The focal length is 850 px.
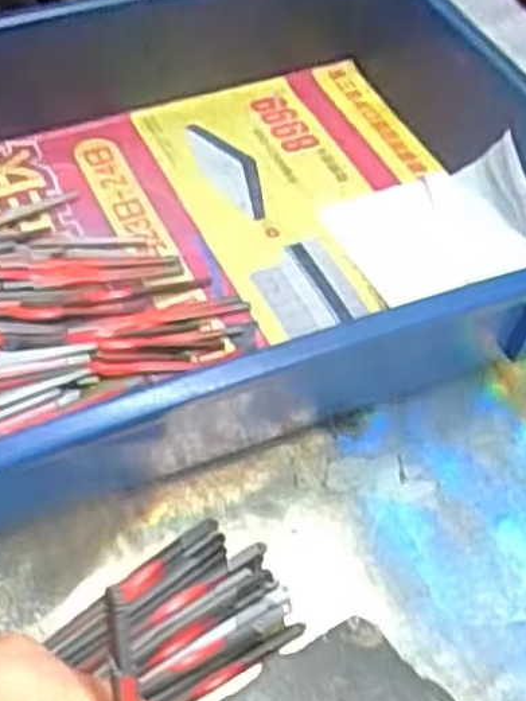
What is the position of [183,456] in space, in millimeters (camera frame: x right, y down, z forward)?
(-37, 50, 395)

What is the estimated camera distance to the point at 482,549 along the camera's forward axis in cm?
38.2

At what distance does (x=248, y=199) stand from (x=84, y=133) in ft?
0.370

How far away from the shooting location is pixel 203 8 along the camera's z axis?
0.532 m

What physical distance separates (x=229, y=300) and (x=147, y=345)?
54 mm

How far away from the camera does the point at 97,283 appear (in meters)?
0.454

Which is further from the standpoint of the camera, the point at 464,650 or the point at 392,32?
the point at 392,32

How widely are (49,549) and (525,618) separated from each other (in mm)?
212

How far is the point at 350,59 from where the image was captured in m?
0.603

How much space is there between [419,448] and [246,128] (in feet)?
0.815

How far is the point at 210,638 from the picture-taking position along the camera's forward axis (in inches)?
13.13

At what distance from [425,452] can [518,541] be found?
0.196 feet

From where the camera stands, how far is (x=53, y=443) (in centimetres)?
31.9

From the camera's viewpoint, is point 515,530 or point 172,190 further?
point 172,190

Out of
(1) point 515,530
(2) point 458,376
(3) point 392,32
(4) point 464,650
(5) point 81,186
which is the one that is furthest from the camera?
(3) point 392,32

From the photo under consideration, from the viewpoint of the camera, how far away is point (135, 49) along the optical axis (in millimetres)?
530

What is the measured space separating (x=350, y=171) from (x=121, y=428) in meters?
0.268

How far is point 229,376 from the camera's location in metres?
0.342

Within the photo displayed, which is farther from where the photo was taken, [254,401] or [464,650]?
[254,401]

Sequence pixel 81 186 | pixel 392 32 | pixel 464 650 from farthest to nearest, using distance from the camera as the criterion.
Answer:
pixel 392 32, pixel 81 186, pixel 464 650

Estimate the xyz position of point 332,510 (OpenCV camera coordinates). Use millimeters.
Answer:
(32, 75, 389)

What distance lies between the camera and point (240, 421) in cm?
40.7

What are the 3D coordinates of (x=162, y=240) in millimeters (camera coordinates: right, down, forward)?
(-57, -59, 488)
